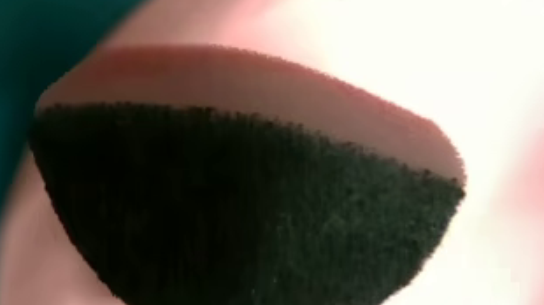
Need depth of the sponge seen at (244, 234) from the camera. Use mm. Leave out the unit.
68
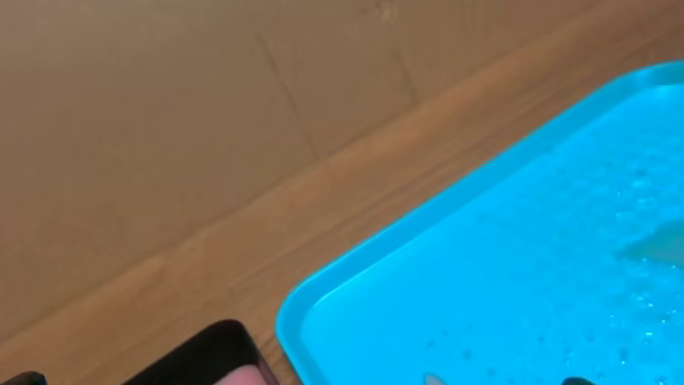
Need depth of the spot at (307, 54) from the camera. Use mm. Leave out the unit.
600
